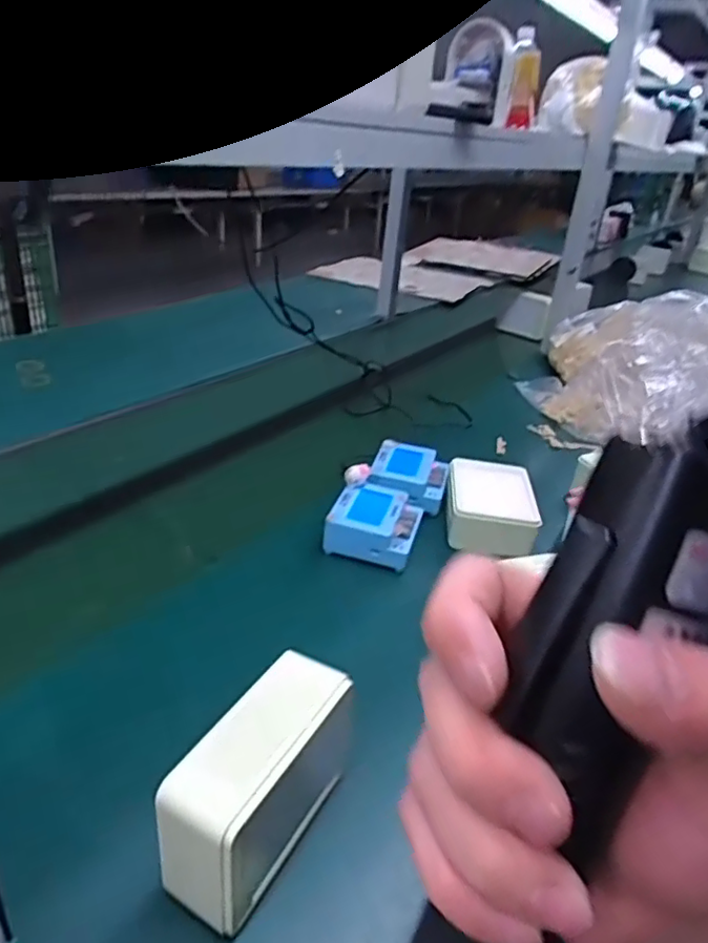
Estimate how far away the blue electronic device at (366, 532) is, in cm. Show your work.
Opposite edges: (327, 514), (415, 537)
Real size ≈ 11.0 cm
Apparent size = √((415 - 327)² + (537 - 514)²) = 91 px
Focal length ≈ 640 px
Depth = focal length × real size / apparent size = 640 × 11.0 / 91 = 77.4 cm
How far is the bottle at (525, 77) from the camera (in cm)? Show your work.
Opposite edges: (531, 25), (519, 129)
Real size ≈ 22.0 cm
Apparent size = √((531 - 519)² + (129 - 25)²) = 105 px
Depth = focal length × real size / apparent size = 640 × 22.0 / 105 = 134.1 cm
